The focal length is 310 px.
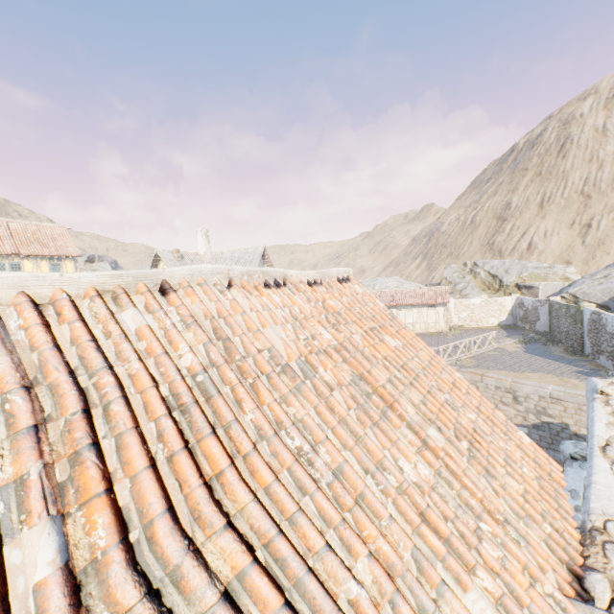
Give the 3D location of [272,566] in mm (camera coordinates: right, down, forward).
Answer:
(-169, 1291, 1527)

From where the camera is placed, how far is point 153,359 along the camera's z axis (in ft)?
6.71

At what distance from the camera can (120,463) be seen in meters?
1.50

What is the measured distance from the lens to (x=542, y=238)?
167ft

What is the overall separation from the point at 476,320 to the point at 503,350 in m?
11.2

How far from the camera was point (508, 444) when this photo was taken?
4059 mm

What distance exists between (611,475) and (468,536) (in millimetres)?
3399

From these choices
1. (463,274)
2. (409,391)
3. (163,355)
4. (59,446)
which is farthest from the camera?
(463,274)

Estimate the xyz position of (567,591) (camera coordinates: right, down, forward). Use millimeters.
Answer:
(2116, 2311, 2494)

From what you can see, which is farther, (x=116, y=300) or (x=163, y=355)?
(x=116, y=300)

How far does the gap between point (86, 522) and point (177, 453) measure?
446mm

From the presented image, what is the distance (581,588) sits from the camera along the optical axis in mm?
2664

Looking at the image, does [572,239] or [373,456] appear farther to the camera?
[572,239]

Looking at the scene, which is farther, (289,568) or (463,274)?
(463,274)

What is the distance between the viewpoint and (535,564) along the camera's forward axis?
2.57m

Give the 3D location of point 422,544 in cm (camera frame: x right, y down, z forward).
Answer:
(80, 164, 212)

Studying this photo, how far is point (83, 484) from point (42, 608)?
1.31 ft

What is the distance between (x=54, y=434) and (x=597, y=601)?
4199 mm

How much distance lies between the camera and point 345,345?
361 centimetres

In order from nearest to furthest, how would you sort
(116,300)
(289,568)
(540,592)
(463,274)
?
1. (289,568)
2. (116,300)
3. (540,592)
4. (463,274)

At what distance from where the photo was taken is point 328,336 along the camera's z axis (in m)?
3.51

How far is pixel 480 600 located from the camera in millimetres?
1984

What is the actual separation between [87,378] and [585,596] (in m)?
4.23
